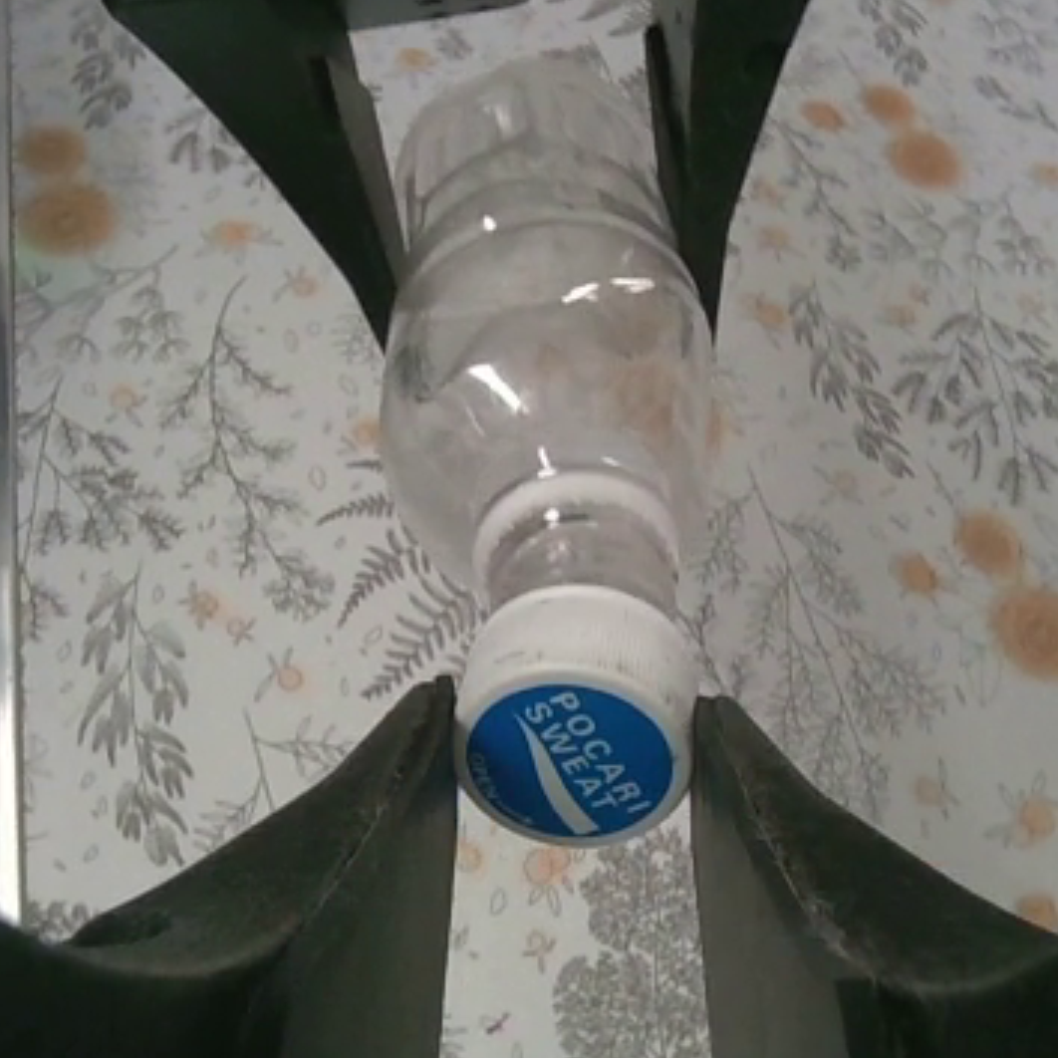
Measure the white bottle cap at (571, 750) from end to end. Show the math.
Physical size: about 3.2 cm
Endpoints: (563, 844), (587, 588)
Apparent size = sqrt((587 - 563)^2 + (844 - 588)^2) = 257 px
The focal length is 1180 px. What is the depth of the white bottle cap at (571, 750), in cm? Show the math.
Distance from the camera = focal length * physical size / apparent size = 1180 * 3.2 / 257 = 14.7 cm
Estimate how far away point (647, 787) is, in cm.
14.0
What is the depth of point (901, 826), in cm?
42.3
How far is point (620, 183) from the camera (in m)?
0.222
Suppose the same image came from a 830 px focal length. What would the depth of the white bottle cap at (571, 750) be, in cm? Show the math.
Distance from the camera = focal length * physical size / apparent size = 830 * 3.2 / 257 = 10.3 cm
